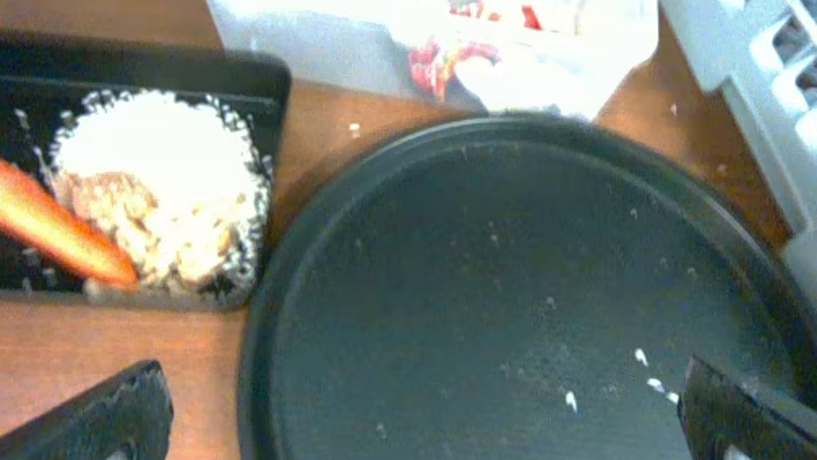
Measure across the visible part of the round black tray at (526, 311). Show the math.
True size ≈ 35.9 cm
Edge pixels: (253, 302), (806, 302)
Size in the image = 806 − 253 = 553 px
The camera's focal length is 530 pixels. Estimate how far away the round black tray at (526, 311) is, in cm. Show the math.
Distance = focal length × true size / size in the image = 530 × 35.9 / 553 = 34.4 cm
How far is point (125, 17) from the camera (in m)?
0.425
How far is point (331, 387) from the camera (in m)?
0.303
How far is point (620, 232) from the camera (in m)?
0.378
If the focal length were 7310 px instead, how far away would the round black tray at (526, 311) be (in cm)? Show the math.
Distance = focal length × true size / size in the image = 7310 × 35.9 / 553 = 474.6 cm
